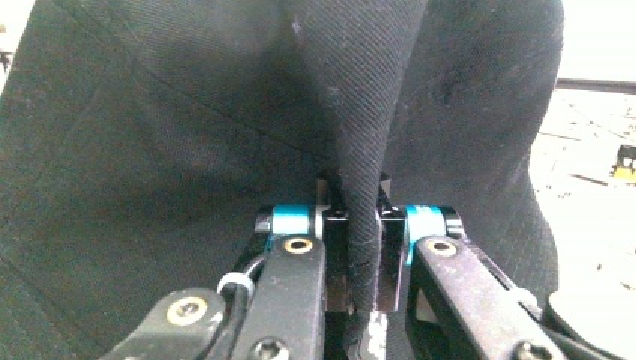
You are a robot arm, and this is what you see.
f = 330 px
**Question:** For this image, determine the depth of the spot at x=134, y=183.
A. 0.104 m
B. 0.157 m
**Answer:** B

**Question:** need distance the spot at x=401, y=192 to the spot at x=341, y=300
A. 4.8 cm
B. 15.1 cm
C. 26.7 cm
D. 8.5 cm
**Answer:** D

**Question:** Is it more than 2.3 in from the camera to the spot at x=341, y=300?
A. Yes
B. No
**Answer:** A

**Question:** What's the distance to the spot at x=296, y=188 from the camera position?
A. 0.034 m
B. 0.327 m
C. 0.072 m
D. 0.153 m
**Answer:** D

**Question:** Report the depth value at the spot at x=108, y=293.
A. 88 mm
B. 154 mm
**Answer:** B

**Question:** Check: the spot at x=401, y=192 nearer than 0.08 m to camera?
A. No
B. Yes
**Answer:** A

